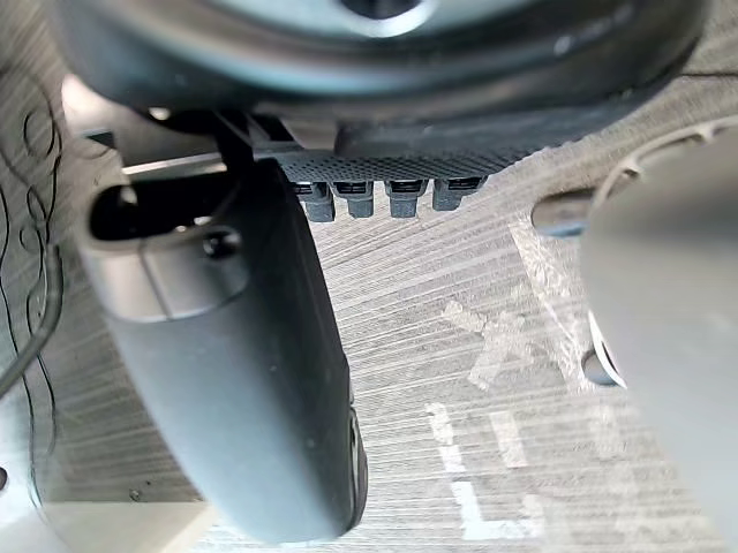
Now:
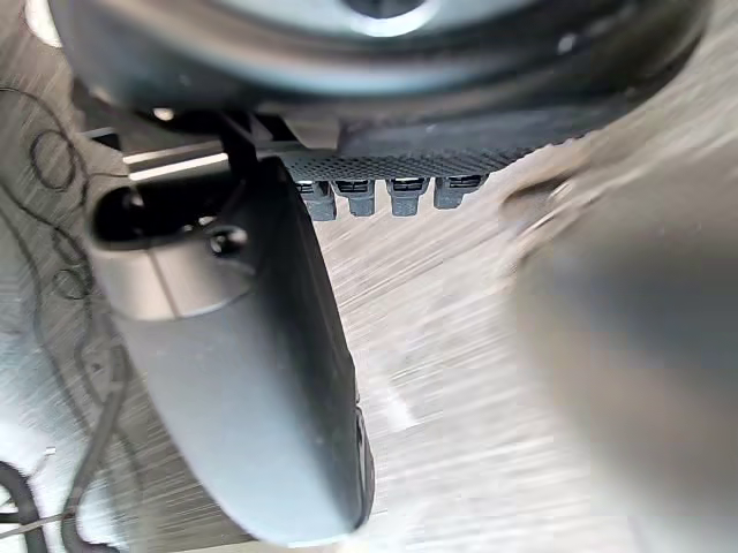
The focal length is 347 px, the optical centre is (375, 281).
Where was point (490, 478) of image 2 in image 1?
hidden
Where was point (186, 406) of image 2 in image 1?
on the gripper
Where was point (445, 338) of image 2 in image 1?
hidden
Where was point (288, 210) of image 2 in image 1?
on the gripper
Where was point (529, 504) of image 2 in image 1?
hidden
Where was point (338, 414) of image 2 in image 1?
on the gripper
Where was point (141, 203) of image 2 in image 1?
on the gripper
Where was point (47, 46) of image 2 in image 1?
[52, 41]
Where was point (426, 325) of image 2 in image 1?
hidden
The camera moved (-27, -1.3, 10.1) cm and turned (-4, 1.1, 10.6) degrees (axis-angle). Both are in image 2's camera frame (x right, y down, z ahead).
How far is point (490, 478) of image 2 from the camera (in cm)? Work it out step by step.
Match in image 1: hidden, so can't triangulate
Depth by eye ≈ 70.4 cm
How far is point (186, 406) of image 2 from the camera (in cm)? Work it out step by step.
Match in image 1: it moves with the camera, so can't triangulate
Depth by eye ≈ 5.3 cm
